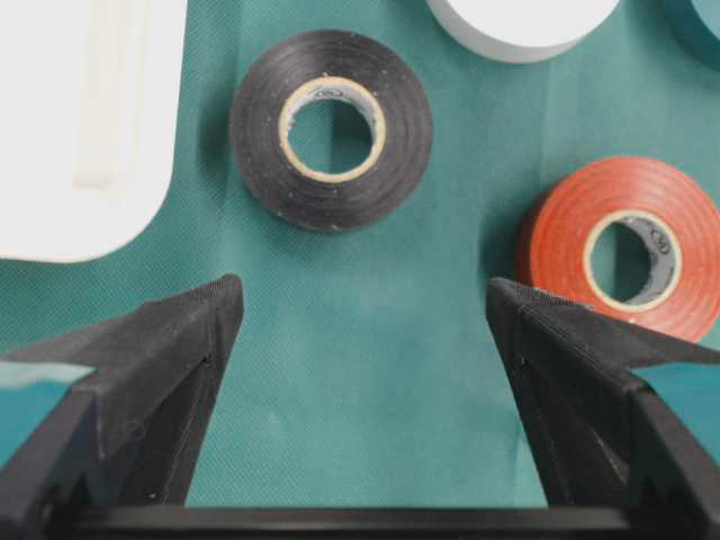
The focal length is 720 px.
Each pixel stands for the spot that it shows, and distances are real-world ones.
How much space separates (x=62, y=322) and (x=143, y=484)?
0.142 metres

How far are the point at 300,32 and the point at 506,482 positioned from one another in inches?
7.18

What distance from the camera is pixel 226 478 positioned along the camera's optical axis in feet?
0.833

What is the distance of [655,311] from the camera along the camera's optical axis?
0.254 metres

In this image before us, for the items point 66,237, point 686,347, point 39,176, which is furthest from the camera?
point 39,176

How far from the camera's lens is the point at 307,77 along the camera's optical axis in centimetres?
24.6

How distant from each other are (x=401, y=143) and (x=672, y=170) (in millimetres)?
99

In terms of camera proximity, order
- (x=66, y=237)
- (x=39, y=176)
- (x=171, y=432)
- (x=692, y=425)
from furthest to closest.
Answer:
(x=39, y=176) > (x=66, y=237) > (x=171, y=432) > (x=692, y=425)

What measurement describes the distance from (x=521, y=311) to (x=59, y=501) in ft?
0.289

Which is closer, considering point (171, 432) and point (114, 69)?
point (171, 432)

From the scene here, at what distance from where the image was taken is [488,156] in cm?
26.9

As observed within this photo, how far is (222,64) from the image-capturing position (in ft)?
0.856

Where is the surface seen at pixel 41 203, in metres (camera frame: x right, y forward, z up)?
(-0.108, 0.250, 0.022)

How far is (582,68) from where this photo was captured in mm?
274

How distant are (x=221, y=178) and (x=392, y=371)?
0.094m

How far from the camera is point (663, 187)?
0.256 m

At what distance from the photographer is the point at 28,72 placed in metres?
0.252

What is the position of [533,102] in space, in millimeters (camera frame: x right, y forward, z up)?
(71, 272, 61)

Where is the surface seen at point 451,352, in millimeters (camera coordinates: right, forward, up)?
(38, 264, -33)

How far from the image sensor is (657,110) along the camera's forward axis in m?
0.276

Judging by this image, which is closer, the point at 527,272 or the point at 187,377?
the point at 187,377

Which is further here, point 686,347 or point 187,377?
point 187,377

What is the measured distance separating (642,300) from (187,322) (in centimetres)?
19.1
